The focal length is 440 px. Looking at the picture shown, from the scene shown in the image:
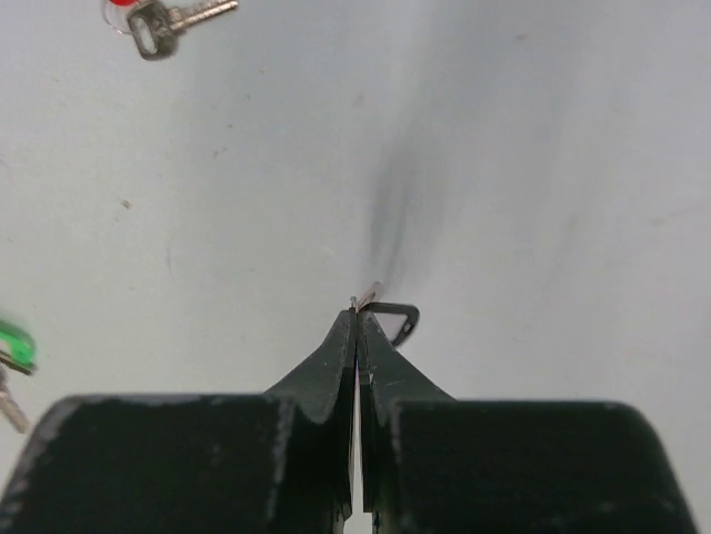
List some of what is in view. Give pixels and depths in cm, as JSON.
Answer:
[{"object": "small key", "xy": [367, 294], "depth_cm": 23.0}, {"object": "green tag", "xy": [13, 344], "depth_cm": 25.2}]

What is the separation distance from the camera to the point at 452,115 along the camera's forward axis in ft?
0.67

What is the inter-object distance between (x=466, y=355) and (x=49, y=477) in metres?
0.22

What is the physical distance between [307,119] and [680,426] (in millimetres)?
256

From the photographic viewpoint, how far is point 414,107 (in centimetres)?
20.4

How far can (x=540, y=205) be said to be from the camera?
210 millimetres

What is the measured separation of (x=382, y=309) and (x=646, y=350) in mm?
139

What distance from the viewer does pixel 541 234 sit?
0.701 feet

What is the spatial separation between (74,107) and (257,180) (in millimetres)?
100

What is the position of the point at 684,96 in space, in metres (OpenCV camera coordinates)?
(0.145, -0.078, 0.192)

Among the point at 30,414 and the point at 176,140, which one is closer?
the point at 176,140

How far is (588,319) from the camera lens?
0.22 meters

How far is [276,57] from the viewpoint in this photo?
8.01 inches

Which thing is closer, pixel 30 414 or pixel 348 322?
pixel 348 322

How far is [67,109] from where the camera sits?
218 mm

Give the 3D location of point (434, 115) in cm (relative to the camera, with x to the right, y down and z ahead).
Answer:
(3.5, -7.3, 20.4)

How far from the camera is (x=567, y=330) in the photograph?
225 mm

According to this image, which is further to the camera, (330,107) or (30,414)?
(30,414)
